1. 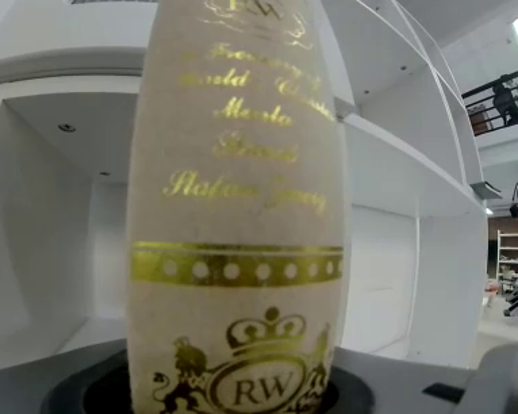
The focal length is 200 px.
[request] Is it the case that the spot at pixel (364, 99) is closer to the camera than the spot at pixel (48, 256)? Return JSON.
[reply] {"value": false}
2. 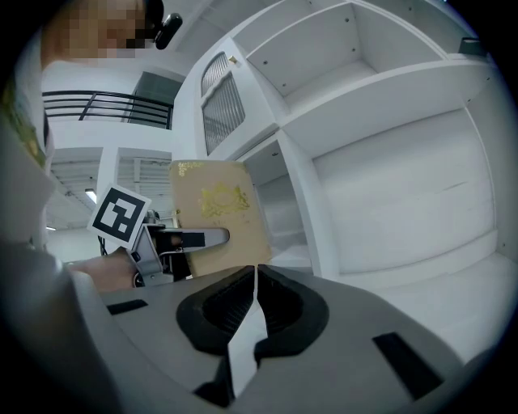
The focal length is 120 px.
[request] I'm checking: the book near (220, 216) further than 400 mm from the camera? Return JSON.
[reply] {"value": false}
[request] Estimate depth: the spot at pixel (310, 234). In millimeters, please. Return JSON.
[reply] {"value_mm": 191}
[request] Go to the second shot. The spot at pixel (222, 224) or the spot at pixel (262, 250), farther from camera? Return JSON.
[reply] {"value": "spot at pixel (262, 250)"}
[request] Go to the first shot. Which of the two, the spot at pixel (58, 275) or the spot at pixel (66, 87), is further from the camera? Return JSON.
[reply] {"value": "spot at pixel (58, 275)"}
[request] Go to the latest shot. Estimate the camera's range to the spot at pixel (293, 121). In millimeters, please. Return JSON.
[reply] {"value_mm": 194}
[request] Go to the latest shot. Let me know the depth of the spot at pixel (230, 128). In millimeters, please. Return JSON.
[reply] {"value_mm": 279}
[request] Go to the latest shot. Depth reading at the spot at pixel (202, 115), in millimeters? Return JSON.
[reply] {"value_mm": 370}
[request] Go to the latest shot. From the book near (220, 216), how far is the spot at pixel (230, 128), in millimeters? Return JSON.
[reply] {"value_mm": 228}
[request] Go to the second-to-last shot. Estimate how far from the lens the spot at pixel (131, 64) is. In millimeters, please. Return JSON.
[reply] {"value_mm": 101}
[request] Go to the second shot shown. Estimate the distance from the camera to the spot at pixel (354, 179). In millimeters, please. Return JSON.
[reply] {"value_mm": 322}
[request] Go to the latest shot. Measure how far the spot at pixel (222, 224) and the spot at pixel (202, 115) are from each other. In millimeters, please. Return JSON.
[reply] {"value_mm": 424}
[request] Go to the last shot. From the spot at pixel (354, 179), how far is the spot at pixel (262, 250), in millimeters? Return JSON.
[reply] {"value_mm": 349}
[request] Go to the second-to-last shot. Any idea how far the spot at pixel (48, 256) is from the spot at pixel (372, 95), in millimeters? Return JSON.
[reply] {"value_mm": 789}
